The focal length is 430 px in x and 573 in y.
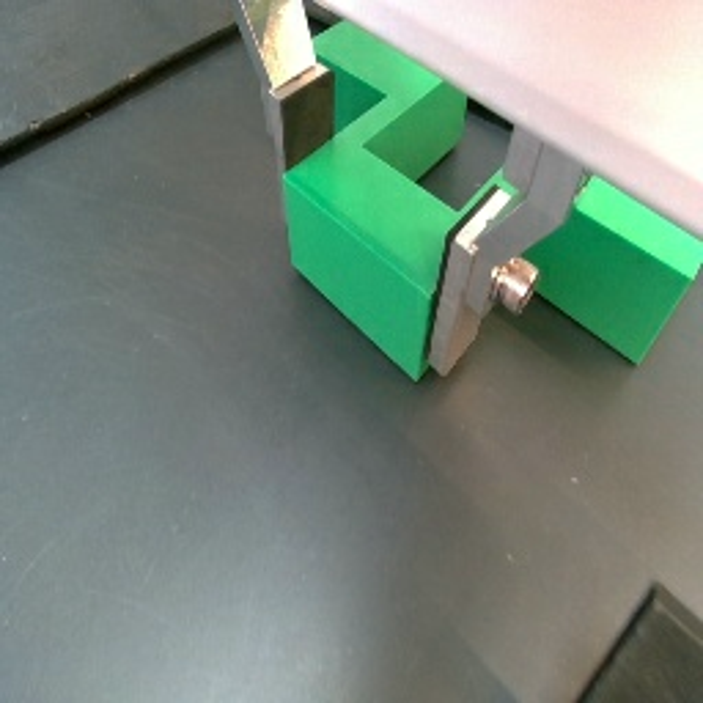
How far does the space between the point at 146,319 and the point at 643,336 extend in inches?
6.64

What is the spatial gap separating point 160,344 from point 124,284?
3.1cm

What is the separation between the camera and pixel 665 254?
0.124 metres

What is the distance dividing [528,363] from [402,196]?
0.198ft

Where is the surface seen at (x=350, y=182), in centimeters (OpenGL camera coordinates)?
(0.2, 4.6, -15.2)

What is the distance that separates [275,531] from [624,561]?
0.303 ft

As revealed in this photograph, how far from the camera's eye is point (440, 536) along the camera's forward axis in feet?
0.379

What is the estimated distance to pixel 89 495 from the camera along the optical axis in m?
0.123

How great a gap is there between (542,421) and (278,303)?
9.4cm

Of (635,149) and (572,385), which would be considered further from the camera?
(572,385)

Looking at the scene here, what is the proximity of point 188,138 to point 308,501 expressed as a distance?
162 mm

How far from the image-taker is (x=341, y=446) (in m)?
0.130

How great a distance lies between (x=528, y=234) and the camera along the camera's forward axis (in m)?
0.100

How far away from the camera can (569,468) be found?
0.409ft

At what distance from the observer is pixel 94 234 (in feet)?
0.593

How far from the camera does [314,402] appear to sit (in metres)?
0.138

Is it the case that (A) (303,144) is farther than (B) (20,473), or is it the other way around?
(A) (303,144)

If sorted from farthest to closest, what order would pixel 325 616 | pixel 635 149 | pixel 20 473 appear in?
pixel 20 473
pixel 325 616
pixel 635 149

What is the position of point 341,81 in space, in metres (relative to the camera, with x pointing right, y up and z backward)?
(-0.001, 0.095, -0.198)

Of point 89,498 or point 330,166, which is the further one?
point 330,166

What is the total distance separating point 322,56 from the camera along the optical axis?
0.201 metres

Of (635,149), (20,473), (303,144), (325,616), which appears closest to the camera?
(635,149)

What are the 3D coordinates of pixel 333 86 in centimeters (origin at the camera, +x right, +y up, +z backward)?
(-0.3, 7.2, -15.3)
